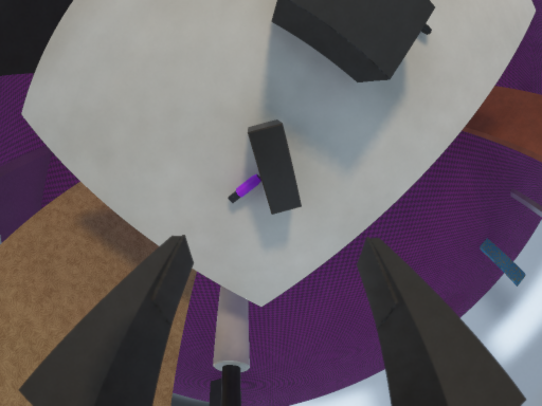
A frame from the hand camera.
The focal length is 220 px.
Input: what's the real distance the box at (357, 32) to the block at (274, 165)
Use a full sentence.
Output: A string stretched from the box at (357, 32) to the block at (274, 165) would measure 0.130 metres.
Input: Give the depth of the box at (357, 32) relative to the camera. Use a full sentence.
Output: The camera is separated from the box at (357, 32) by 0.115 metres.
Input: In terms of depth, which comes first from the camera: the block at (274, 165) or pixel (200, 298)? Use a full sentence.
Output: Between the block at (274, 165) and pixel (200, 298), the one more in the foreground is the block at (274, 165).
